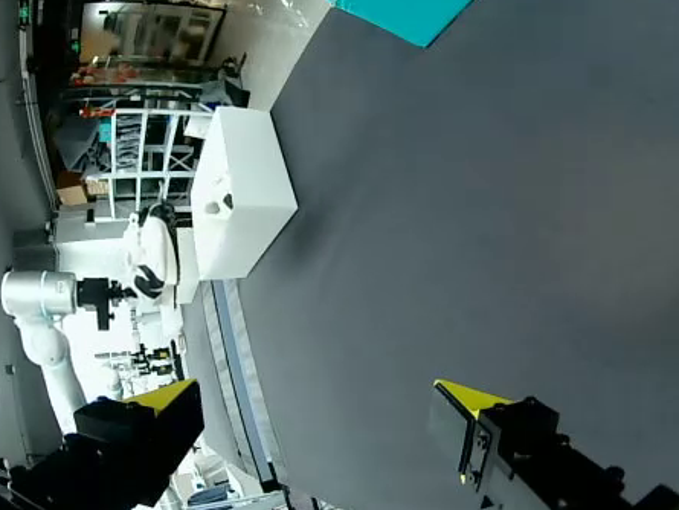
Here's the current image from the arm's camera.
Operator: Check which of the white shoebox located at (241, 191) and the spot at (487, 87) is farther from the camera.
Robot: The white shoebox located at (241, 191) lies farther out.
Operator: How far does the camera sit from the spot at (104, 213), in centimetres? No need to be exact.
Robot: Roughly 408 cm from the viewpoint.
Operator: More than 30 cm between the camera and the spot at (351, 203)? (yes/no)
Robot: yes
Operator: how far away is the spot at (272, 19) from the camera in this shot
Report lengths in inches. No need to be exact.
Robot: The camera is 100 in from the spot at (272, 19).
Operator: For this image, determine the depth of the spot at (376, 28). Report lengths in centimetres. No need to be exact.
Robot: I'd say 44 cm.
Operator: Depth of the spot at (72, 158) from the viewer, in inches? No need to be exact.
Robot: 99 in, roughly.
